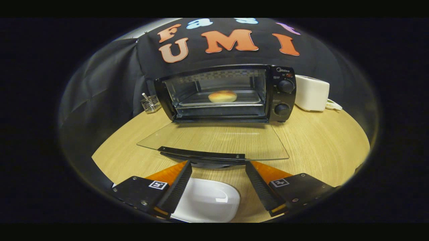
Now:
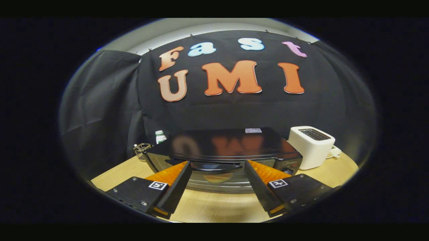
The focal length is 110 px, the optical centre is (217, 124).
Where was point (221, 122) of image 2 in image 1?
hidden
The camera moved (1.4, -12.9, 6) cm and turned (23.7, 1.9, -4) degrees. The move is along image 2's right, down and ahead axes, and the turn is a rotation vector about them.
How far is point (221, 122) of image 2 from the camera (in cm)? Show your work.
In image 1: hidden, so can't triangulate
Estimated depth ≈ 79.4 cm
